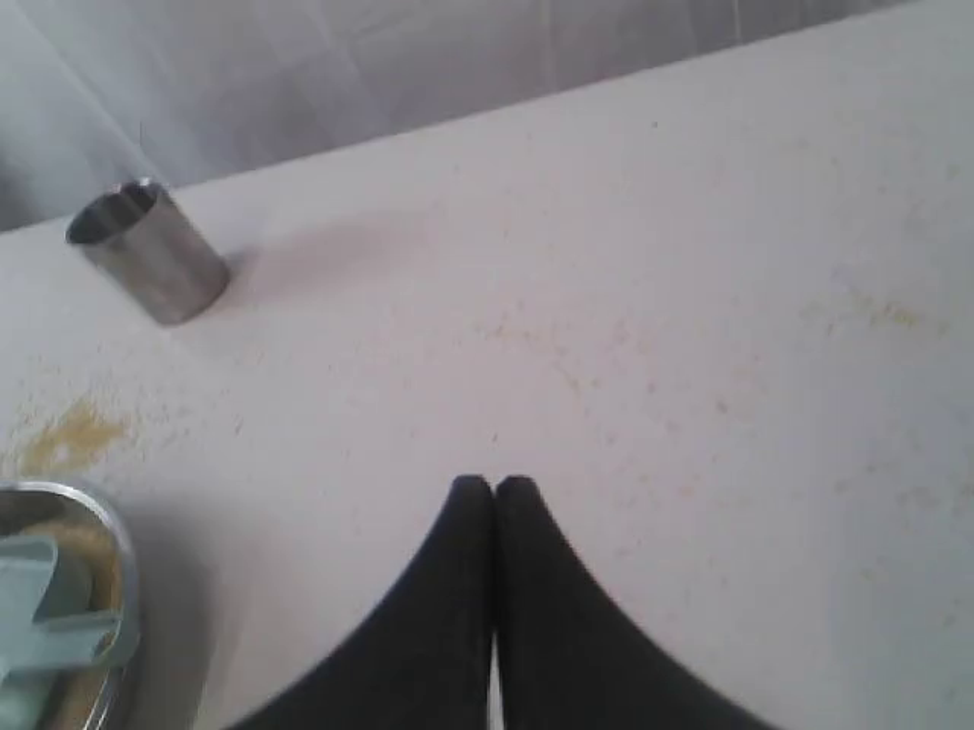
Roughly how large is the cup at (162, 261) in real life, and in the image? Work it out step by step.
True size ≈ 10.6 cm
Opposite edges: (99, 198), (207, 306)
Size in pixels = sqrt((207 - 99)^2 + (306 - 198)^2) = 153 px
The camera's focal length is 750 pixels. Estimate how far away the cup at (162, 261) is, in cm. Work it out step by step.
Distance = focal length * true size / size in pixels = 750 * 10.6 / 153 = 52.0 cm
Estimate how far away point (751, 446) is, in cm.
33.2
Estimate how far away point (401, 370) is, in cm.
44.0
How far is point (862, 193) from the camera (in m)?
0.420
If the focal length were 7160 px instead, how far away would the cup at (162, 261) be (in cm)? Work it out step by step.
Distance = focal length * true size / size in pixels = 7160 * 10.6 / 153 = 496.1 cm
